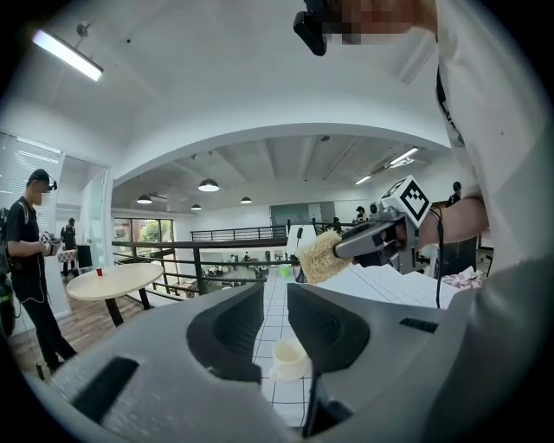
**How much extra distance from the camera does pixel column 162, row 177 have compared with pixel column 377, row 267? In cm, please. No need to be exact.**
339

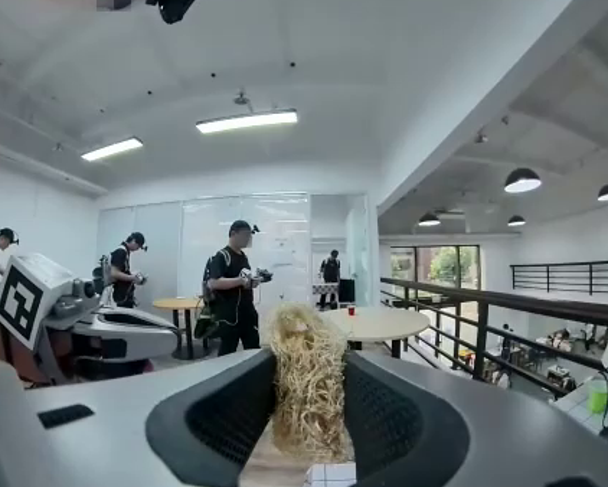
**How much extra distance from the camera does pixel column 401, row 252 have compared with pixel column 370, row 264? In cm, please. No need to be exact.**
315

